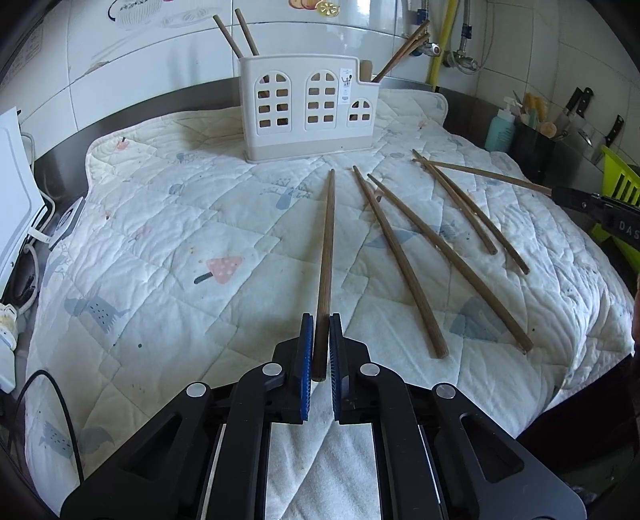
**Question:** Which of the surface at [298, 429] and the surface at [399, 142] is at the front, depth-wise?
**Answer:** surface at [298, 429]

**Question:** From this vantage point, how far off is the surface at [295, 414], in cm? Digits only.
**Answer:** 6.5

**Question:** Between the surface at [413, 279] and the surface at [276, 73], which is at greater depth?
**Answer:** surface at [276, 73]

